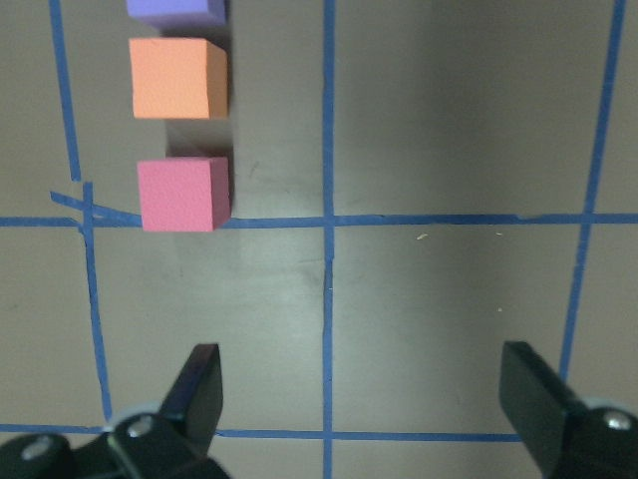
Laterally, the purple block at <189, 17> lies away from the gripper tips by 12 cm to the left.
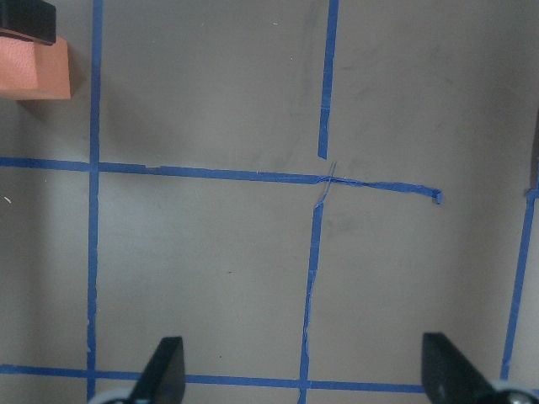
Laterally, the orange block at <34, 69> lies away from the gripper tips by 22 cm to the left.
